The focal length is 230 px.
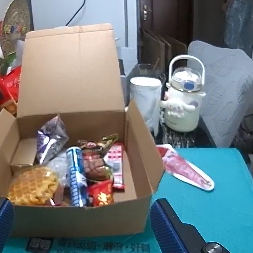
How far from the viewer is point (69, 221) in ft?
0.935

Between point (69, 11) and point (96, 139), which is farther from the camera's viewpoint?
point (69, 11)

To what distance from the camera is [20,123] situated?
1.486 feet

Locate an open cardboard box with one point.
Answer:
(84,220)

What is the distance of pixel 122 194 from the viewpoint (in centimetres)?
39.9

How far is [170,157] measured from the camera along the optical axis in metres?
0.476

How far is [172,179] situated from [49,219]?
25.0 cm

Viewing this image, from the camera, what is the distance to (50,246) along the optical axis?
0.973 feet

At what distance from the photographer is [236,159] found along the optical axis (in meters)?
0.476

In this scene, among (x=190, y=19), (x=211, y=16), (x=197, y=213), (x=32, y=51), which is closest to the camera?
(x=197, y=213)

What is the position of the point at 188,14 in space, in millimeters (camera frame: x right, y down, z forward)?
(1117, -1876, 3525)

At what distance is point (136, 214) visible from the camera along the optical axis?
0.995 feet

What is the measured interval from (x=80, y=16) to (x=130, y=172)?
844mm

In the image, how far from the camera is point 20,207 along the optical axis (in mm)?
257

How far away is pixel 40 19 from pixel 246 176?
1068mm

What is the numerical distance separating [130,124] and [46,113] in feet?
0.572

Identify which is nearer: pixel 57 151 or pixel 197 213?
pixel 197 213

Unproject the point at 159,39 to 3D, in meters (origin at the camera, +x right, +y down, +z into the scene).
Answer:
(0.194, -0.477, 1.225)

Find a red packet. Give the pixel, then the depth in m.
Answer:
(185, 171), 0.447 m
